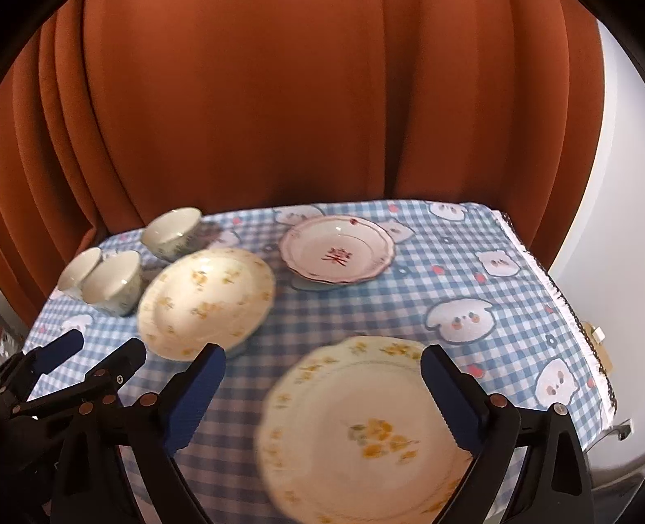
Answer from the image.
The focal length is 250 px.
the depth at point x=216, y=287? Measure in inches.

13.8 inches

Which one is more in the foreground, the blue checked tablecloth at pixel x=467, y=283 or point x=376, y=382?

point x=376, y=382

